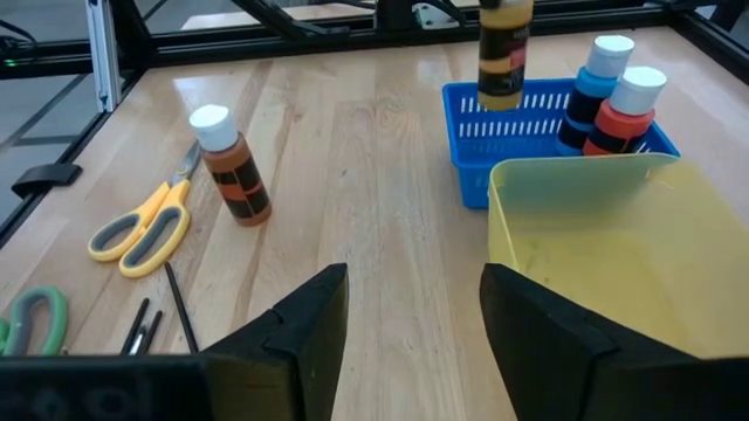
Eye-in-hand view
forward reach from the gripper tips to the white cap seen at [213, 128] = 16.0 cm
the yellow-labelled paint bottle seen at [506, 53] left-right offset from the fingertips = 7.1 cm to the right
the yellow-labelled paint bottle seen at [506, 53] forward distance from tips along the gripper's axis = 16.3 cm
the yellow-labelled paint bottle seen at [506, 53] vertical alignment error from the tool axis, hand camera = 6.6 cm up
fingertip centering move for the white cap seen at [213, 128] = 11.9 cm to the left, 2.0 cm up
